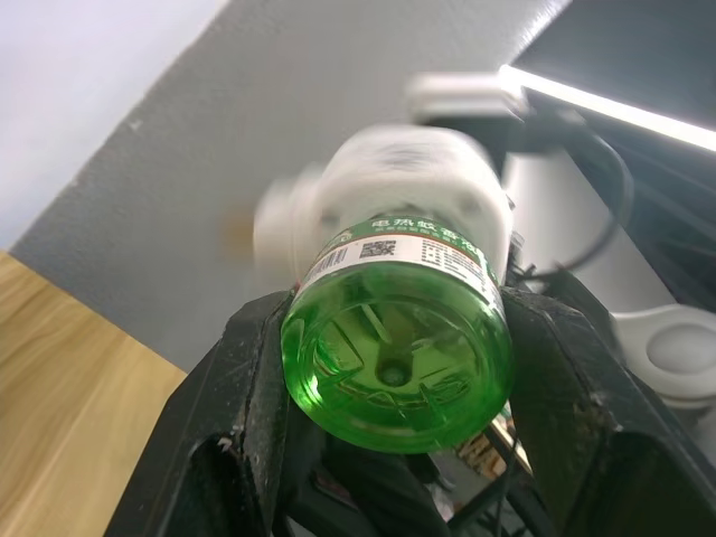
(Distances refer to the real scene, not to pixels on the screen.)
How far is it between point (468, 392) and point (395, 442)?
0.71 inches

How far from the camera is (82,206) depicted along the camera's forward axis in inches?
25.48

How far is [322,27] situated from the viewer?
0.648 meters

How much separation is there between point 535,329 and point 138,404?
0.469 meters

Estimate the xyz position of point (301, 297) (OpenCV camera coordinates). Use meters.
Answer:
(-0.010, 0.006, 0.082)

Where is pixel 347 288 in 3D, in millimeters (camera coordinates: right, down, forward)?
(-2, 4, 78)

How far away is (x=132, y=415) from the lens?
0.430m

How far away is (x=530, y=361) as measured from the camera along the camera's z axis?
0.077 metres

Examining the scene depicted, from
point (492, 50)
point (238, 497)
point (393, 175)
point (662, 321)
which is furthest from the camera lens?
point (492, 50)

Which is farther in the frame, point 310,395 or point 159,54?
point 159,54

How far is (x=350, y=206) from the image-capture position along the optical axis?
123 mm

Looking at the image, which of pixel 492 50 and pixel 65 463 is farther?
pixel 492 50

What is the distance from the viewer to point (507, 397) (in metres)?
0.084

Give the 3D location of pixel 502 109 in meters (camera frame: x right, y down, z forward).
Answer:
(0.055, -0.060, 0.168)

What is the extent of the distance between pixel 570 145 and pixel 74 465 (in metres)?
0.404

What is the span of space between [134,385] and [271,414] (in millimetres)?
466

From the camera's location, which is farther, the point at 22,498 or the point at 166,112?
the point at 166,112

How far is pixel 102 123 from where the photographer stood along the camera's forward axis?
564mm

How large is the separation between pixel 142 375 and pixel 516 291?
1.637ft

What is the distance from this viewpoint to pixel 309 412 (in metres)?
0.089

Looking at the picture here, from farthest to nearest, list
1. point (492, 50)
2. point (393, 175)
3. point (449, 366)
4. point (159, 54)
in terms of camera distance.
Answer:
point (492, 50), point (159, 54), point (393, 175), point (449, 366)

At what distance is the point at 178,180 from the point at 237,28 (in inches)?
9.18

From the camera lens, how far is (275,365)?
0.260 ft
